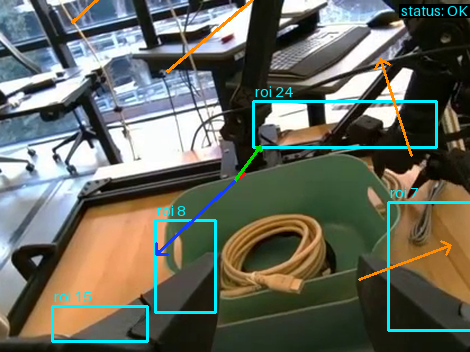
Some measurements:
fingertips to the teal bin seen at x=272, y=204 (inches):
17
